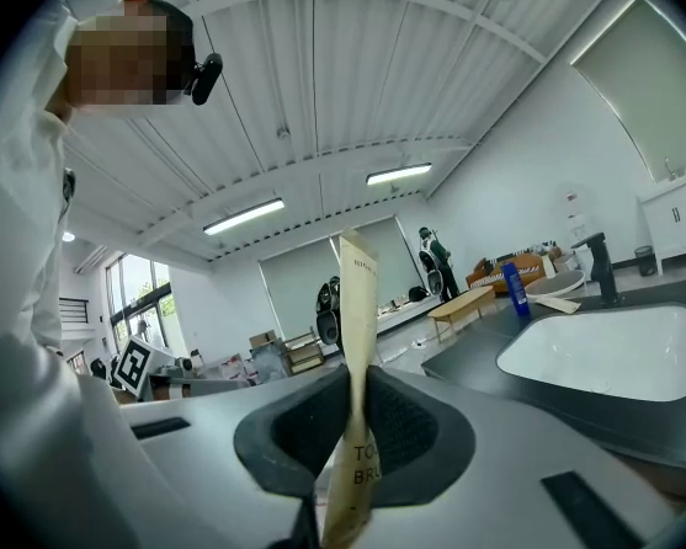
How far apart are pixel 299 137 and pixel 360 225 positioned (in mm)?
2673

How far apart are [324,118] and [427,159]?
7.681 ft

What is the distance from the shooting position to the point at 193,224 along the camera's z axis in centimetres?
241.9

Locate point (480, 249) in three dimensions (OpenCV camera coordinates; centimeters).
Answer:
(301.2, -56.4, 344.5)

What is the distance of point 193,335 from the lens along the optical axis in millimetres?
3716

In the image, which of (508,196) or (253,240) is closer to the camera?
(508,196)

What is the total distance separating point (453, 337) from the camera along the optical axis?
2222 millimetres

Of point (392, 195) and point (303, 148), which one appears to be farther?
point (392, 195)

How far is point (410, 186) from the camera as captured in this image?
4.051m

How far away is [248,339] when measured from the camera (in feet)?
12.686

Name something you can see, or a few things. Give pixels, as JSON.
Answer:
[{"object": "packet", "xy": [357, 366]}]

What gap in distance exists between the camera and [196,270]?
3447mm

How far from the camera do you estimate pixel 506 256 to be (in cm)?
280.4

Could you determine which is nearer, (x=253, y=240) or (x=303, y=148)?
(x=303, y=148)

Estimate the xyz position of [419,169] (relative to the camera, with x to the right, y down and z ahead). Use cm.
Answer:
(123.5, -175.0, 267.9)

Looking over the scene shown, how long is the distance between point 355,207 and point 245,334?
3845mm

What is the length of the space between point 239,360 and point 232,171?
3.596 metres

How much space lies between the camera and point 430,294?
4176mm
